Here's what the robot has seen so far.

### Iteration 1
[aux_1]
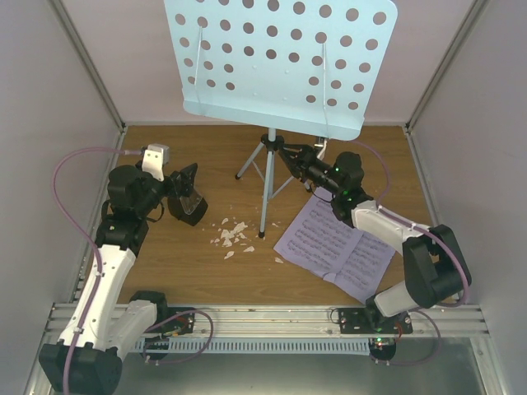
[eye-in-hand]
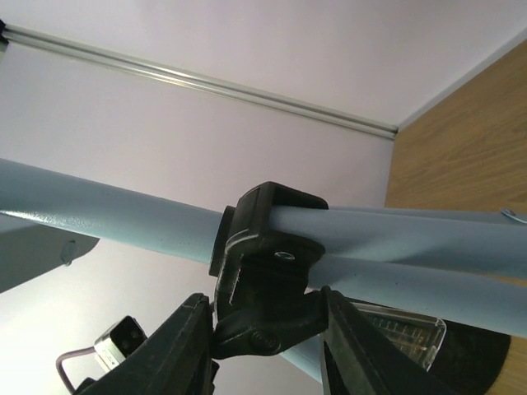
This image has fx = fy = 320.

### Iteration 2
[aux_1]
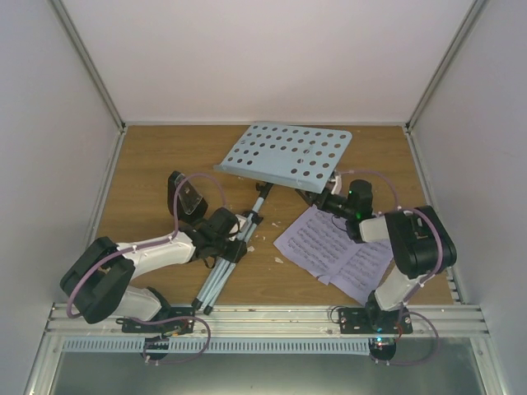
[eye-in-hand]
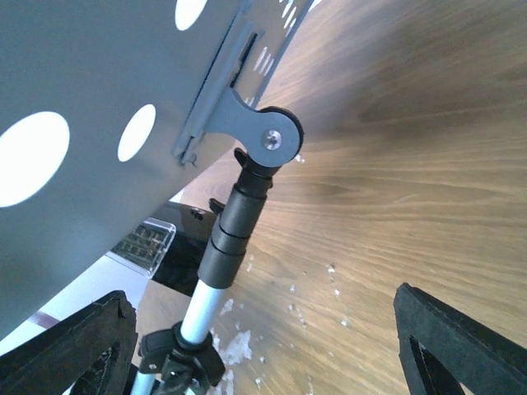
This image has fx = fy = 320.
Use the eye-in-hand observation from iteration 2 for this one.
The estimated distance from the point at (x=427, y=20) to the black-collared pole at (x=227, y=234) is 225 mm.
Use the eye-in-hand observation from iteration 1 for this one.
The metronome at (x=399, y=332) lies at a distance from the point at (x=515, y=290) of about 276 mm.
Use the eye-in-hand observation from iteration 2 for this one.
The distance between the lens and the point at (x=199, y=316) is 215 mm.
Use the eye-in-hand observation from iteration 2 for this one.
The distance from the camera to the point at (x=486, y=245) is 151 mm.
